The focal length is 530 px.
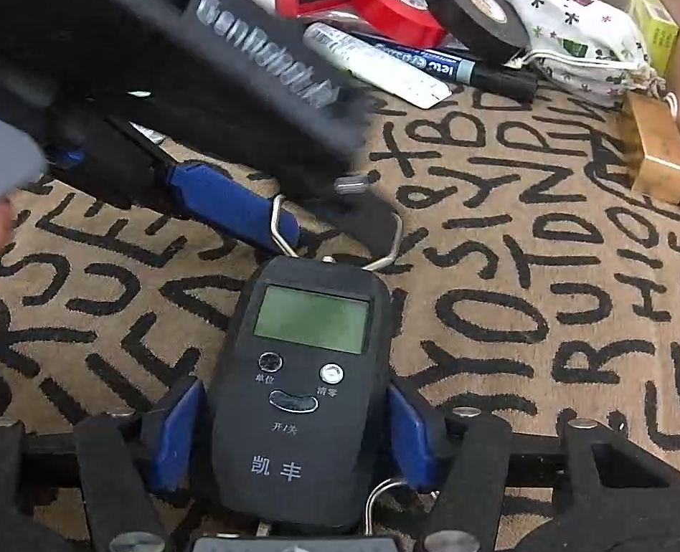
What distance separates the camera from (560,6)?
305 mm

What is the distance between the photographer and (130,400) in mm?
154

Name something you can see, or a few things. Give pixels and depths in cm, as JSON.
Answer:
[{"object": "bench", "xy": [604, 299], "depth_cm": 19.9}, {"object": "scale", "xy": [306, 392], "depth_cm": 11.7}]

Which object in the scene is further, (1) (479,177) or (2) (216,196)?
(1) (479,177)

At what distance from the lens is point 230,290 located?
190 mm

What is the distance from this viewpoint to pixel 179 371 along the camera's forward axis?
16.4cm

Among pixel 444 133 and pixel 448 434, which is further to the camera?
pixel 444 133

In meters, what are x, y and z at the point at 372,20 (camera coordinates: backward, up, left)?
(-0.309, 0.159, -0.023)

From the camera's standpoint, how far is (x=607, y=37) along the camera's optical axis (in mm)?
282

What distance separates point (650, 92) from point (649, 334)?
190 millimetres

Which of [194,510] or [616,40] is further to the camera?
[616,40]

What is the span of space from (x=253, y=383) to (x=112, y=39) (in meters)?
0.077

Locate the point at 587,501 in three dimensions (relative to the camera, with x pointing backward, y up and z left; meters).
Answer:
(-0.066, -0.032, -0.036)

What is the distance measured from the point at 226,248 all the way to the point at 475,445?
0.471 feet

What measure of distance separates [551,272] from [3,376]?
0.690 ft

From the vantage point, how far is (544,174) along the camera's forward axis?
0.260 meters

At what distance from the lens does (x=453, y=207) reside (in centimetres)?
23.5

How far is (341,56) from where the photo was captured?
314mm
